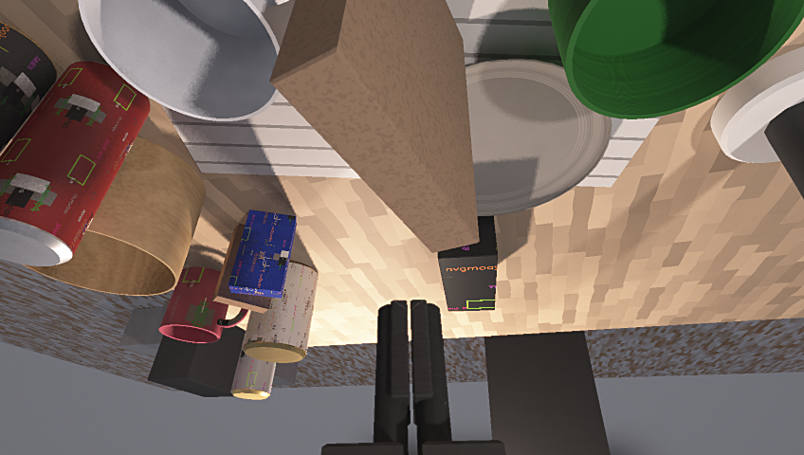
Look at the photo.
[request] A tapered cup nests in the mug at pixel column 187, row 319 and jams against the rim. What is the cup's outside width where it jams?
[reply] roughly 6.6 centimetres
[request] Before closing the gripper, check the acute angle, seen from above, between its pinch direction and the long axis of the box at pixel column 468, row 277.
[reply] roughly 82°
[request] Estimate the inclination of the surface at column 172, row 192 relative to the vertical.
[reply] roughly 2°
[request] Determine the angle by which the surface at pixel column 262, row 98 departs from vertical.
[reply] roughly 0°
